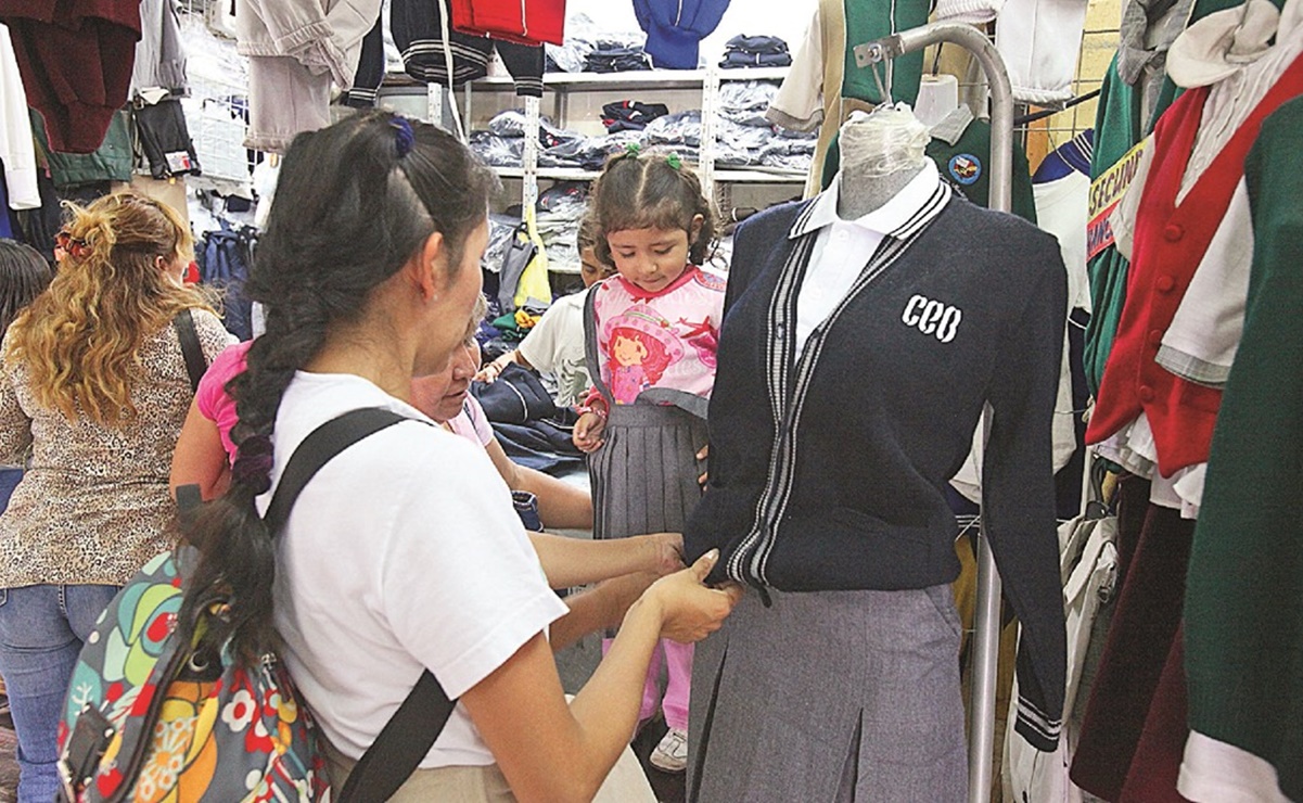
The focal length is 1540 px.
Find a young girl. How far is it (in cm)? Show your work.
Position in the image: (653, 375)
Edge pixels: (648, 156), (659, 766)
Span in the image = sqrt((659 - 648)^2 + (766 - 156)^2) = 610 px
Physical span: about 112.6 cm
Depth = focal length * physical span / span in the image = 1540 * 112.6 / 610 = 284.3 cm
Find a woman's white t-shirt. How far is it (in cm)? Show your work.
Position in the image: (399, 571)
Edge pixels: (360, 380), (438, 763)
Span in the image = sqrt((438 - 360)^2 + (763 - 380)^2) = 391 px
Physical span: about 36.5 cm
Depth = focal length * physical span / span in the image = 1540 * 36.5 / 391 = 143.8 cm
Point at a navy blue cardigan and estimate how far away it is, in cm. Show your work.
Position in the image: (895, 421)
Edge pixels: (809, 202), (1036, 746)
Span in the image = sqrt((1036 - 809)^2 + (746 - 202)^2) = 589 px
Physical span: about 67.2 cm
Depth = focal length * physical span / span in the image = 1540 * 67.2 / 589 = 175.7 cm
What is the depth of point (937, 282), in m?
1.734
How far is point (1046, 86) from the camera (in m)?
2.730
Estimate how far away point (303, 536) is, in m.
1.469
